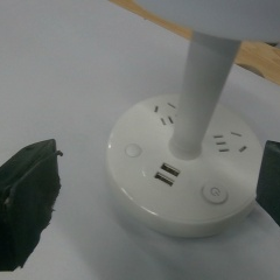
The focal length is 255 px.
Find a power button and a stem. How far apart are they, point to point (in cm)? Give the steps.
Power button: pixel (215, 194), depth ≈ 16.6 cm
Stem: pixel (201, 88), depth ≈ 13.3 cm
Offset in the image plane ≈ 6.5 cm
Depth offset = 16.6 - 13.3 = 3.3 cm
Straight-line distance = sqrt(offset in the image plane^2 + depth offset^2) = sqrt(6.5^2 + 3.3^2) = 7.3 cm
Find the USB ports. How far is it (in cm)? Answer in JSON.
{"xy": [166, 174], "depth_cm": 17.5}
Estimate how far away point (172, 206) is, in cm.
16.2
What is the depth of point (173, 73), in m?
0.284
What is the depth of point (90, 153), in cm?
22.0
